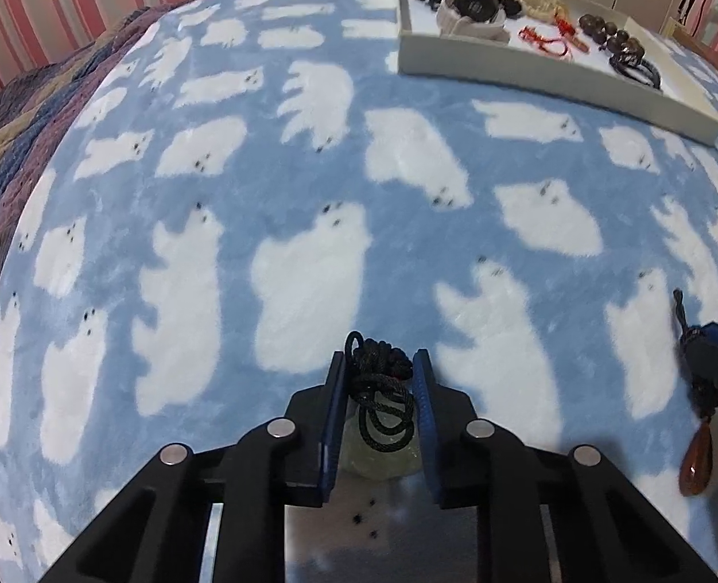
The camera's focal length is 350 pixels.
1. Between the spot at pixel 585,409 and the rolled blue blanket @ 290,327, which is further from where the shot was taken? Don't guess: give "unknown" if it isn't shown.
unknown
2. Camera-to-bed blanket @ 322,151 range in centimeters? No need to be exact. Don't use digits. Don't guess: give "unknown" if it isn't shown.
eighteen centimetres
